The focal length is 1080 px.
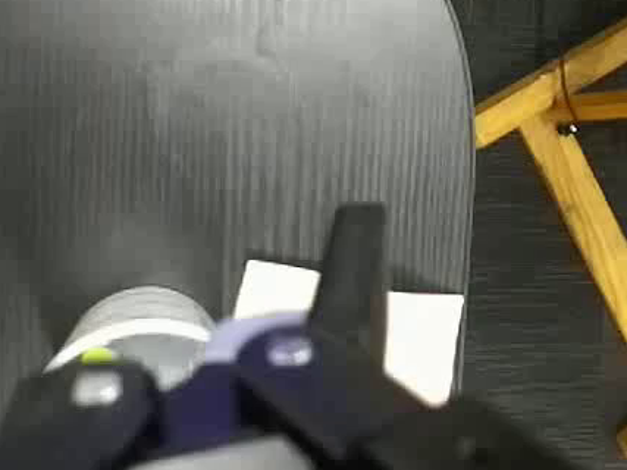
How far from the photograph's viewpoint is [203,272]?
0.504 metres

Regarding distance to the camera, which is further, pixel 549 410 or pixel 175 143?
pixel 549 410

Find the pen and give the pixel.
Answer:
(100, 354)

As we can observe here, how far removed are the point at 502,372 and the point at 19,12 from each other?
3.750ft

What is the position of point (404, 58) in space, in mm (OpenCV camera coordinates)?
(43, -83, 500)

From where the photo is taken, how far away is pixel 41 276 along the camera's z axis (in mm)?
492

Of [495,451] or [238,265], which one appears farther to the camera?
[238,265]

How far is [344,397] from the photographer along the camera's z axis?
110 mm

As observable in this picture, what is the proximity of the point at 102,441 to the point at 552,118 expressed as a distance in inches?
52.88

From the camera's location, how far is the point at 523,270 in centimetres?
147.8

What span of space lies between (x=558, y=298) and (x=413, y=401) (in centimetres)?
143.1

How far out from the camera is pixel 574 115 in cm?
132.5

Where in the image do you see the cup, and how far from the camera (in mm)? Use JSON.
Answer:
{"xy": [149, 310], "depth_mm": 427}

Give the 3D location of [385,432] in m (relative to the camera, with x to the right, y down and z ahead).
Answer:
(0.007, 0.017, 0.097)

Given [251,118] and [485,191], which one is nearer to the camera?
[251,118]

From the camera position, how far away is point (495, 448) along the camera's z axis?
0.093 metres

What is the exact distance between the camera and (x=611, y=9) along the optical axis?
1.436 meters

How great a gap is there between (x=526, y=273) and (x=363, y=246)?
1.367 m

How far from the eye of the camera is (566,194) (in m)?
1.425
